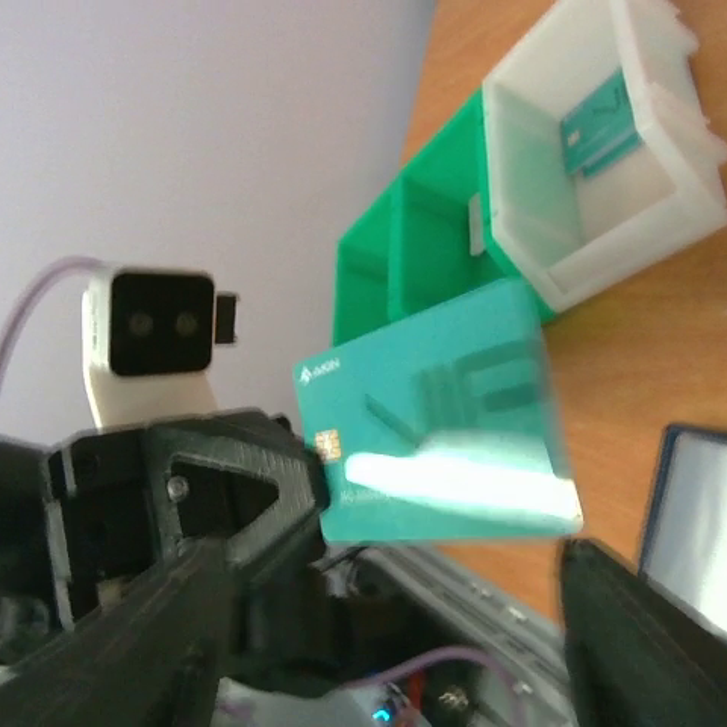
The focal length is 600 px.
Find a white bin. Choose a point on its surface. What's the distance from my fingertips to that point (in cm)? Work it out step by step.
Where the fingertips would meet: at (394, 570), depth: about 9.5 cm
White bin: at (574, 234), depth: about 41.6 cm
Forward = object depth - fingertip depth = 41.6 - 9.5 = 32.1 cm
Right of the fingertips: about 12.8 cm
Down from the fingertips: about -12.1 cm
Distance = sqrt(forward^2 + right^2 + down^2) = sqrt(32.1^2 + 12.8^2 + (-12.1)^2) = 36.6 cm
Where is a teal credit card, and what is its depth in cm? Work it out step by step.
Pixel: (430, 412)
Edge pixels: (407, 318), (455, 538)
Size in pixels = sqrt((455 - 407)^2 + (538 - 318)^2) = 225 px
Physical size: about 5.3 cm
Depth = focal length * physical size / size in pixels = 600 * 5.3 / 225 = 14.1 cm
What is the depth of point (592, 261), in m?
0.35
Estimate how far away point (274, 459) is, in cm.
17.9
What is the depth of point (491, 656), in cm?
41.1
